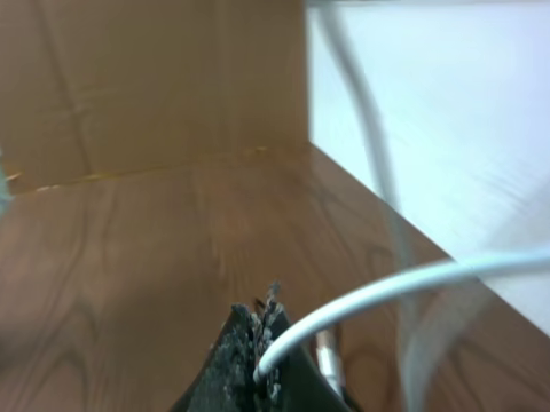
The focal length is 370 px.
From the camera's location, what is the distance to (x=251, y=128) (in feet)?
3.34

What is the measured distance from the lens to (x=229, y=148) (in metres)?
1.02

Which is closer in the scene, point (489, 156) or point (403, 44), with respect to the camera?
point (489, 156)

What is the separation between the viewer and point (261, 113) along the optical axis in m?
1.01

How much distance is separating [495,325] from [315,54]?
733mm

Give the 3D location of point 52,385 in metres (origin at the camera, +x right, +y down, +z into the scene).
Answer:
(-0.265, 0.213, 0.423)

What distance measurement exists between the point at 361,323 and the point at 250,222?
12.03 inches

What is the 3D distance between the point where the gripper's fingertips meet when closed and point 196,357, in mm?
398

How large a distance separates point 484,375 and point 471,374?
0.01 meters

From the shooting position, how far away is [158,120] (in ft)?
3.07

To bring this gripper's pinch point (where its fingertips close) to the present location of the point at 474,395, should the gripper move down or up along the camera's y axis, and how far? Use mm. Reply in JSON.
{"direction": "down", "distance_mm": 162}

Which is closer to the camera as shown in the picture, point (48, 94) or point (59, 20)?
point (59, 20)

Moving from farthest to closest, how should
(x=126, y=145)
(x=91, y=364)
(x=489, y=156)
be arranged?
1. (x=126, y=145)
2. (x=489, y=156)
3. (x=91, y=364)

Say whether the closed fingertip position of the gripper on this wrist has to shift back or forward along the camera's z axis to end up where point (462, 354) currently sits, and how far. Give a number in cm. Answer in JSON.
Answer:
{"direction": "forward", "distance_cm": 34.5}

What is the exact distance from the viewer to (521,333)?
461 millimetres

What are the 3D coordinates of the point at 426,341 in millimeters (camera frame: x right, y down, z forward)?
(181, 163, 456)

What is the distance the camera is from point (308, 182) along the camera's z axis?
855 millimetres

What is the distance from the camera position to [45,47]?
78.3 centimetres

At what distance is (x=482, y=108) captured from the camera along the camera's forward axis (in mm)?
486

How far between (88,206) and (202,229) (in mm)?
308

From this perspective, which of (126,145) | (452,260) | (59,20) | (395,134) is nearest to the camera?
(452,260)

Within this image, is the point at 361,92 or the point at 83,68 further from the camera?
the point at 83,68

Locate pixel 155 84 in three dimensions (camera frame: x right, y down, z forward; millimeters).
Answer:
(-294, -299, 889)

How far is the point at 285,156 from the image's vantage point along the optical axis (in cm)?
100.4

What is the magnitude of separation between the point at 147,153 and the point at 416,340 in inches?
30.53

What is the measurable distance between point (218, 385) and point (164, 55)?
928 millimetres

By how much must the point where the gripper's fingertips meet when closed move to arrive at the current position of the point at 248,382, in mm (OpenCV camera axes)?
(2, -2, -28)
